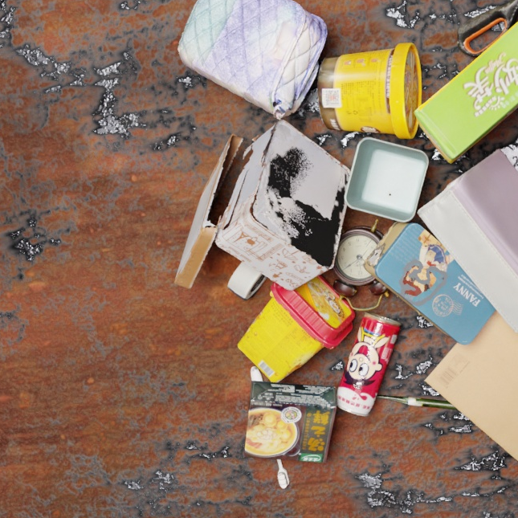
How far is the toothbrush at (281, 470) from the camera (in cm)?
105.1
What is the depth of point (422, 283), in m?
0.924
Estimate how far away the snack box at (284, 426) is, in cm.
99.2
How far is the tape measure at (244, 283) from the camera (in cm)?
100.8
